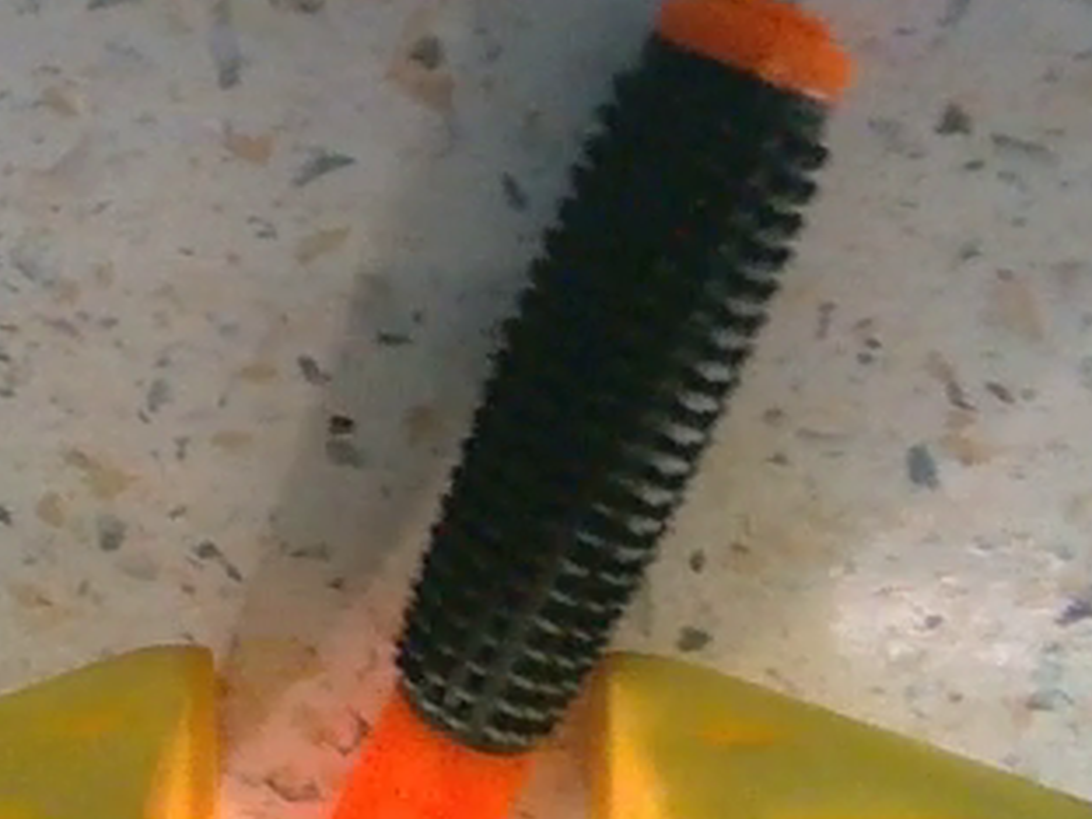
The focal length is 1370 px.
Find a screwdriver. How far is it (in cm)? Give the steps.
Pixel: (628, 341)
Opposite edges: (567, 195), (774, 289)
Apparent span = √((774 − 567)² + (289 − 195)²) = 227 px
Actual span ≈ 1.3 cm
Distance = focal length × actual span / apparent span = 1370 × 1.3 / 227 = 7.8 cm
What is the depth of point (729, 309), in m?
0.078
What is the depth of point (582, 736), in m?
0.094
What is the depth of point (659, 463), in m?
0.079
